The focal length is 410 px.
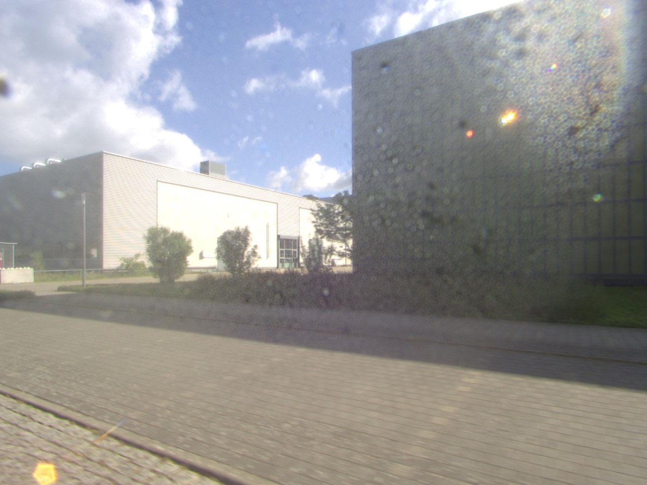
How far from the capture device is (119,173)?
98.7 ft

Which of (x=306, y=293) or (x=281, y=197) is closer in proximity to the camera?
(x=306, y=293)

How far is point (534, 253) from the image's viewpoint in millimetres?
15013

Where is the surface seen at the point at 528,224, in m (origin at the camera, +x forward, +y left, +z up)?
(15.16, -7.41, 0.64)

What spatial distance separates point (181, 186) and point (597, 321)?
3272 centimetres

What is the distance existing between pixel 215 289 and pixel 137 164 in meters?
21.4

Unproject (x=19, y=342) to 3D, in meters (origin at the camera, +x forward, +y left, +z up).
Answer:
(7.05, 5.36, -1.69)

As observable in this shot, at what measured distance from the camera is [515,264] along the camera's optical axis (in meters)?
15.3

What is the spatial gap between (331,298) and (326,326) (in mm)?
3025

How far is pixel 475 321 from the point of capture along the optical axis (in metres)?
8.78

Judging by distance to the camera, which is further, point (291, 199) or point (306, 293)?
point (291, 199)

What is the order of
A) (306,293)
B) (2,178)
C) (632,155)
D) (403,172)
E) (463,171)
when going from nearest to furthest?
(306,293) < (632,155) < (463,171) < (403,172) < (2,178)

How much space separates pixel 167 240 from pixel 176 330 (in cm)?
1255

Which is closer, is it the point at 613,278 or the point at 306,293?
the point at 306,293

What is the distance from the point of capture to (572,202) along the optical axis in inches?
570

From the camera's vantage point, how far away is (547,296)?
860 centimetres

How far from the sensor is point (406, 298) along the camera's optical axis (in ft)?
34.2

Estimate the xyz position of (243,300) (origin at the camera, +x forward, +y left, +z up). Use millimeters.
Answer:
(12799, 2517, -1746)

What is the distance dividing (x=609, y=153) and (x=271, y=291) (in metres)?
12.0

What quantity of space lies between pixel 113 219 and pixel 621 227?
97.3 feet

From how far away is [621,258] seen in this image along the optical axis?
13.8 meters

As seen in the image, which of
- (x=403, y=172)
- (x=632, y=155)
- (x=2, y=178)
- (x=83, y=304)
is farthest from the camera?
(x=2, y=178)

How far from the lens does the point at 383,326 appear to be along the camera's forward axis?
26.7 ft
